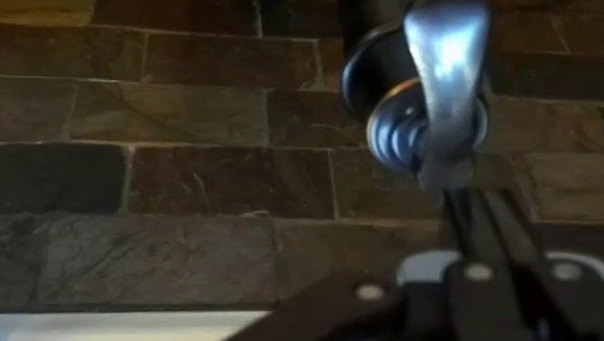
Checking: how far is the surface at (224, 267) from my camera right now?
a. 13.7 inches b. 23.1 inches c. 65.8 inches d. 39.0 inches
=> a.
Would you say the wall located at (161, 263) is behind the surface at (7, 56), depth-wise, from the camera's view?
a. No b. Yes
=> a.
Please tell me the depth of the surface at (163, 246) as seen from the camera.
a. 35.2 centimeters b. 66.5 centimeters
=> a.
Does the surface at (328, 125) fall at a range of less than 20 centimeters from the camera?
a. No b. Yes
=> a.
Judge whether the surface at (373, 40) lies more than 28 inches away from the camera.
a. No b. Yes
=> a.
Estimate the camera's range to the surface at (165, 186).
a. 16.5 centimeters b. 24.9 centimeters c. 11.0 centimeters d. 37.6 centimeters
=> d.
